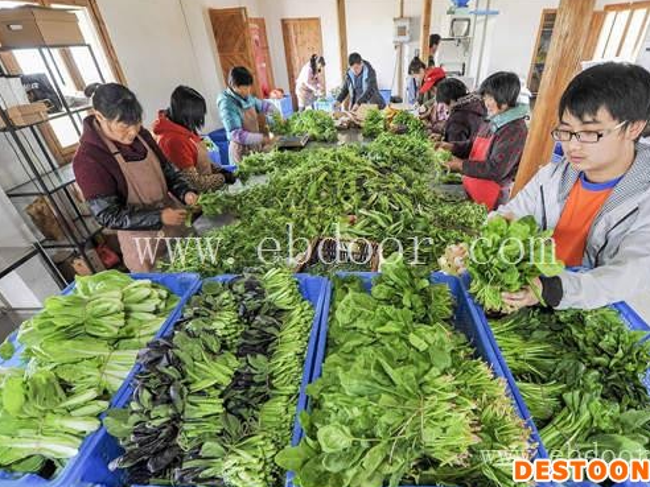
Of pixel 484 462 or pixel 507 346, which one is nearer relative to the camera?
pixel 484 462

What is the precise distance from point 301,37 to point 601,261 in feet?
42.8

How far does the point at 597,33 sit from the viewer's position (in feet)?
31.6

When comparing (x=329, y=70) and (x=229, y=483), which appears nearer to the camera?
(x=229, y=483)

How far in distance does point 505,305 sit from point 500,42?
1261 centimetres

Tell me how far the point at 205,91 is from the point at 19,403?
8776mm

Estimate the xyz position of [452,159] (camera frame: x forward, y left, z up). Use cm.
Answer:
(362, -143, 94)

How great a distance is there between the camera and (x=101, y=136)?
2.40 meters

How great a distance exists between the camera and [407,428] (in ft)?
3.35

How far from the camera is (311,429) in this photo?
45.7 inches

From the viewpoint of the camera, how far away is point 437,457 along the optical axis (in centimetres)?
103

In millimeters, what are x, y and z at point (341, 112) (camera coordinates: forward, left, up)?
(6153, -325, 2412)

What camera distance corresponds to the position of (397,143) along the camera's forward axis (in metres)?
3.99

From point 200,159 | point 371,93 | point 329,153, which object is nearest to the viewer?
point 329,153

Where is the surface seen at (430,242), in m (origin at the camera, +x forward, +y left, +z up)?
(2.16, -0.70, 0.01)

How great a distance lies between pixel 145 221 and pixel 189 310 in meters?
1.12

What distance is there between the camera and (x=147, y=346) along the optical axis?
151 cm

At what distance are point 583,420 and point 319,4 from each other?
13.4 meters

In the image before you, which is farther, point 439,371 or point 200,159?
point 200,159

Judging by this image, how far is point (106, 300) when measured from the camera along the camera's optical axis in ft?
5.55

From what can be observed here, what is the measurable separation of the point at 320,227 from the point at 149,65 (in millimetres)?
6250

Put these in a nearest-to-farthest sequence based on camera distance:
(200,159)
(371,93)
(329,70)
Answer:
(200,159) → (371,93) → (329,70)

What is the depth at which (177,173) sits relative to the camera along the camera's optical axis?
2988 mm
